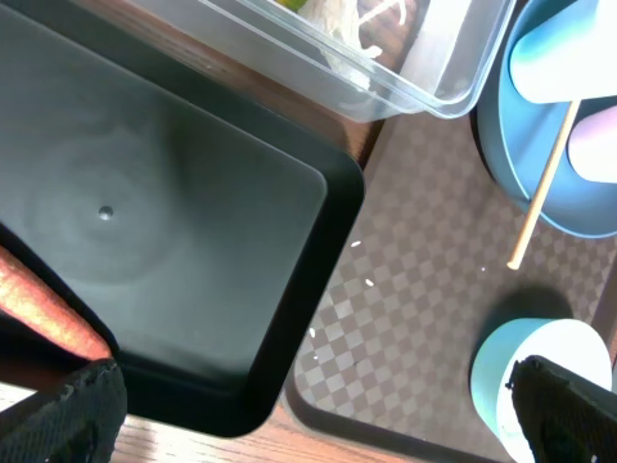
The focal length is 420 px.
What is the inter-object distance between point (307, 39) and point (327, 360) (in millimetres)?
216

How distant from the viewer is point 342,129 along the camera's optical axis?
297 mm

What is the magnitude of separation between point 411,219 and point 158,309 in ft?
0.629

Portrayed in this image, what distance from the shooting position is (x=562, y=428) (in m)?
0.078

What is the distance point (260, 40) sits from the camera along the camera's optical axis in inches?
8.77

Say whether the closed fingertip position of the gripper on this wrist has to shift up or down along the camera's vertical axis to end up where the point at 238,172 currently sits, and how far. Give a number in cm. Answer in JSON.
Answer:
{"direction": "up", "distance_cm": 7.2}

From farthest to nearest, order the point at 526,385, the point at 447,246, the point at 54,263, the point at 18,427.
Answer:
the point at 447,246 → the point at 54,263 → the point at 526,385 → the point at 18,427

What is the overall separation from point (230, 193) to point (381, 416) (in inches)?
8.09

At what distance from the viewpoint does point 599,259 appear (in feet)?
1.276

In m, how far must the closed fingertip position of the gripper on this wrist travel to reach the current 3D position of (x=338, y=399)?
0.234

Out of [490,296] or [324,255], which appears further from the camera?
[490,296]

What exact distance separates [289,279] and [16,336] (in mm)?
166

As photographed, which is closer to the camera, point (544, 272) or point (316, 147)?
point (316, 147)

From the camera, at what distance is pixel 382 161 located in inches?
12.13

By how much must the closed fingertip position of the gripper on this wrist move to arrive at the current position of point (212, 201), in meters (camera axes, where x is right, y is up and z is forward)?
(-0.063, 0.053, 0.176)

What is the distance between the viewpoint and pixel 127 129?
0.253m

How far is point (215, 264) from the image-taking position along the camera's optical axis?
275mm

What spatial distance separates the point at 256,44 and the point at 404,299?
0.208 meters

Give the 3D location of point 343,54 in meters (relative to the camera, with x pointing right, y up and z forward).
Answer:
(0.016, 0.081, 0.191)

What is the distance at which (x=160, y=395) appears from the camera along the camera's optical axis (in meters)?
0.259

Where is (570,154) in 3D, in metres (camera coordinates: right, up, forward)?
(0.229, 0.067, 0.359)

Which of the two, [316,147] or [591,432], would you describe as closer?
[591,432]

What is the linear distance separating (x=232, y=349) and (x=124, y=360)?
67 millimetres

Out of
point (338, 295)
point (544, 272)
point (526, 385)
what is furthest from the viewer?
point (544, 272)

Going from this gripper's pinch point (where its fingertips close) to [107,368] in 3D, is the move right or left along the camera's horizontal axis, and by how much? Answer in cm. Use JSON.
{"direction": "left", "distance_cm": 4.4}

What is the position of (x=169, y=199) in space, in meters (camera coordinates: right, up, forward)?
(-0.087, 0.020, 0.263)

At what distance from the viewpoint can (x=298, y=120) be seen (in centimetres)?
28.7
